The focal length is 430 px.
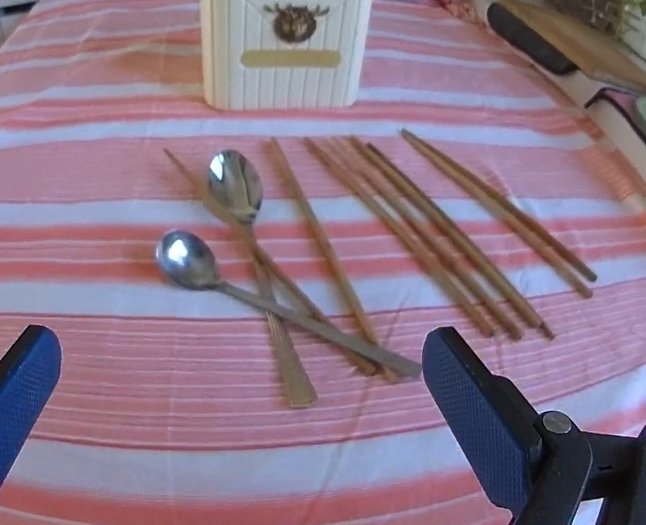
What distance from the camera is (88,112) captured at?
14.51 inches

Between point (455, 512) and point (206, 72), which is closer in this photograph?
point (455, 512)

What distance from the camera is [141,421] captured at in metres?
0.202

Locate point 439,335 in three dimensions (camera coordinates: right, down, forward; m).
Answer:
(0.031, 0.020, 0.111)

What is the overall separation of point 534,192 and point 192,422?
0.363m

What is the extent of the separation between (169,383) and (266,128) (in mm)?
257

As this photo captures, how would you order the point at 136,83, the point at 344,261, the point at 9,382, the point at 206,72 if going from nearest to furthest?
the point at 9,382 < the point at 344,261 < the point at 206,72 < the point at 136,83

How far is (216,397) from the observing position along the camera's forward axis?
0.220m

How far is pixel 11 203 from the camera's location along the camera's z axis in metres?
0.279

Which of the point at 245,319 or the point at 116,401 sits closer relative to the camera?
the point at 116,401

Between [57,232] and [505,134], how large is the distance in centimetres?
45.9

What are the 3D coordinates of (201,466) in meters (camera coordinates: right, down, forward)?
(-0.055, 0.104, 0.193)

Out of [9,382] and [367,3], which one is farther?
[367,3]

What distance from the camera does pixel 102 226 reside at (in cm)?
28.3

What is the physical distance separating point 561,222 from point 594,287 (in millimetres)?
76

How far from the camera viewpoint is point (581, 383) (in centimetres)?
25.3

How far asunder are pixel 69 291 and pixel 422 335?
22.7 cm

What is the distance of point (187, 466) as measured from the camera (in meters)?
0.191

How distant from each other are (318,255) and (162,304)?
110mm

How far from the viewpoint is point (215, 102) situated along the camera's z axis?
1.293ft

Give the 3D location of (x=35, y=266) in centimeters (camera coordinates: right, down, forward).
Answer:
(-19.5, 0.8, 24.8)

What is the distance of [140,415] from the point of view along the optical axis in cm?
20.4

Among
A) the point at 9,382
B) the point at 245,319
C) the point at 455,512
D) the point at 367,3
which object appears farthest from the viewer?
the point at 367,3
